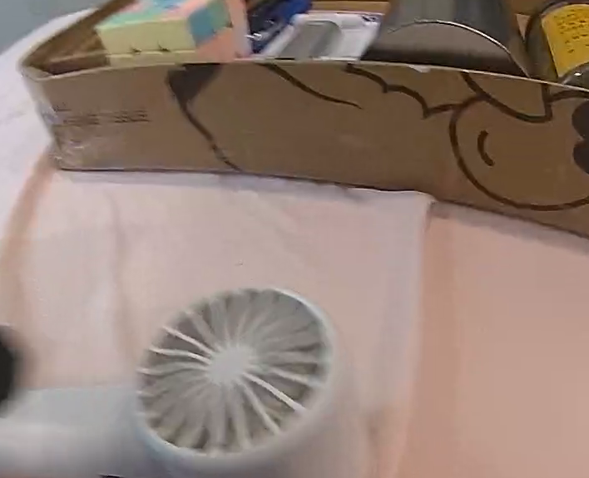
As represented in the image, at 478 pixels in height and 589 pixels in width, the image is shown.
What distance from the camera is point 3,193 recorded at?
388 mm

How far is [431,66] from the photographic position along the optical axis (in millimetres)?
255

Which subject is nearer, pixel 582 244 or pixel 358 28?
pixel 582 244

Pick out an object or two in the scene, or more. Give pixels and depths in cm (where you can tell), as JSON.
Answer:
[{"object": "hair dryer", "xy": [235, 414]}, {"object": "cardboard box", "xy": [412, 148], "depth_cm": 28.9}, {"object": "tablecloth", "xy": [535, 439], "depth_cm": 18.7}]

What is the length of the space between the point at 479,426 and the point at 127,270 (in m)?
0.208

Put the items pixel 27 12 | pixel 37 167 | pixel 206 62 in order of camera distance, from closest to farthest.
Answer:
pixel 206 62, pixel 37 167, pixel 27 12

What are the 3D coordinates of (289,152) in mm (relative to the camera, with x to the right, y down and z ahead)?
(-2, -54, 321)

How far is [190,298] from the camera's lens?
26.5 cm

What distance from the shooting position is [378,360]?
0.728ft

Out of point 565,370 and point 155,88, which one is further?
point 155,88

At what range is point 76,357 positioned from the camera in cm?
24.9

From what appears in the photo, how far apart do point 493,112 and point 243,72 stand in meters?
0.142

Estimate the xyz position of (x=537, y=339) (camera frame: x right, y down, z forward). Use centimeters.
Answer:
(11.6, 3.8, 22.0)

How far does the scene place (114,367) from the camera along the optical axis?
24.0cm

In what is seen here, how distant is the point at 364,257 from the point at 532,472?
0.134 m

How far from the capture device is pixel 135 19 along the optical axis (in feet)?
1.031

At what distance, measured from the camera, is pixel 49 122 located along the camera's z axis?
366 millimetres

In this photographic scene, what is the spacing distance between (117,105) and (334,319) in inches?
8.58
